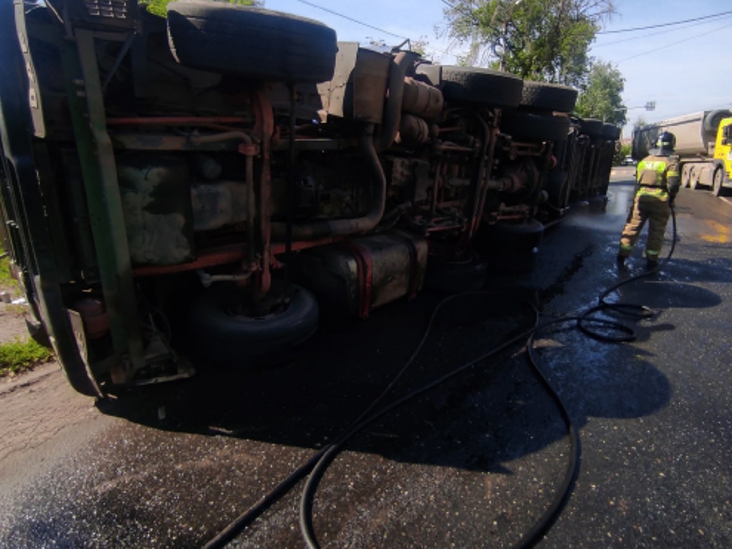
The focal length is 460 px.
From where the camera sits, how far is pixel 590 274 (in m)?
5.50

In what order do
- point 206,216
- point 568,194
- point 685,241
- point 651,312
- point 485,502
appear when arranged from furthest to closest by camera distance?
point 568,194, point 685,241, point 651,312, point 206,216, point 485,502

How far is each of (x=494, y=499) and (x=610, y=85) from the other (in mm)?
53822

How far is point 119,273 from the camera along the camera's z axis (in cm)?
239

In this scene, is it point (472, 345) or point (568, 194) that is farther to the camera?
point (568, 194)

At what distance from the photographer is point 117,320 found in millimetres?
2447

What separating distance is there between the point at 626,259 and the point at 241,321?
5.48 m

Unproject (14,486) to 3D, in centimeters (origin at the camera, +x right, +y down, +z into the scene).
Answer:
(-160, 96, 225)

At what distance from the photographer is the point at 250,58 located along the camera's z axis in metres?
2.25

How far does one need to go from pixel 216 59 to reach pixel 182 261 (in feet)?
3.48

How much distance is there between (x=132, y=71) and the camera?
2393mm

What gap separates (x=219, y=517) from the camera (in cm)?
200

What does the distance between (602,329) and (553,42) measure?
65.0ft

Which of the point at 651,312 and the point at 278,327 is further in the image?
the point at 651,312

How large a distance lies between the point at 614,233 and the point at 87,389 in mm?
8452

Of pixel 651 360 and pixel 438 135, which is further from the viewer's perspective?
pixel 438 135

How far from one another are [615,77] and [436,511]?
56.5m

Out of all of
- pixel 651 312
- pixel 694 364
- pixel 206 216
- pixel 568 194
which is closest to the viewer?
pixel 206 216

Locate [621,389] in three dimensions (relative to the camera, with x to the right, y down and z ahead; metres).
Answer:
(1.68, 0.75, 2.90)

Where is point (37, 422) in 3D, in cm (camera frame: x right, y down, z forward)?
(-183, 83, 274)

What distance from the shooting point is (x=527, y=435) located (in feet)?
8.08

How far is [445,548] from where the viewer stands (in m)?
1.82

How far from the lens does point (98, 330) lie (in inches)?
94.8
